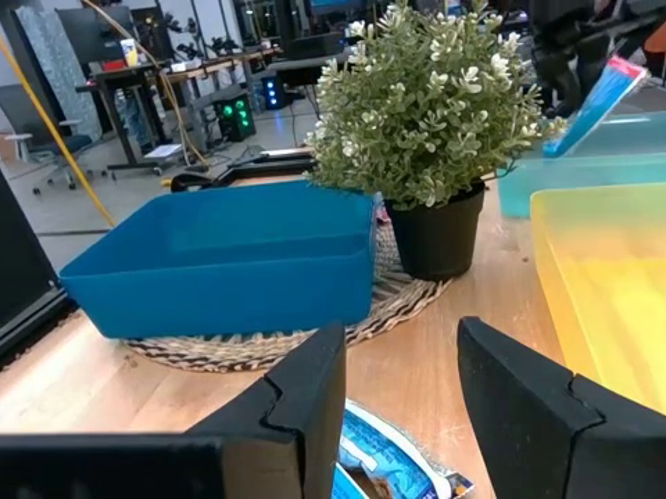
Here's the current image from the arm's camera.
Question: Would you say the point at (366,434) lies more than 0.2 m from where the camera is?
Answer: yes

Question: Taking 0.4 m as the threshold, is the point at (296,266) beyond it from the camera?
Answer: no

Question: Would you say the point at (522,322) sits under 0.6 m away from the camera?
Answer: yes

